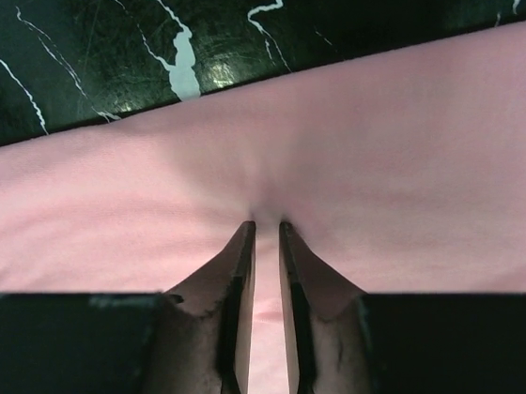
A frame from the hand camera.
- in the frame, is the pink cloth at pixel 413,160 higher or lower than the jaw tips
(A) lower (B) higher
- B
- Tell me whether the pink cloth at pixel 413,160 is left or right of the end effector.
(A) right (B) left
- A
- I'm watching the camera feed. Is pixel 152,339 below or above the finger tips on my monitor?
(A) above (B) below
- B
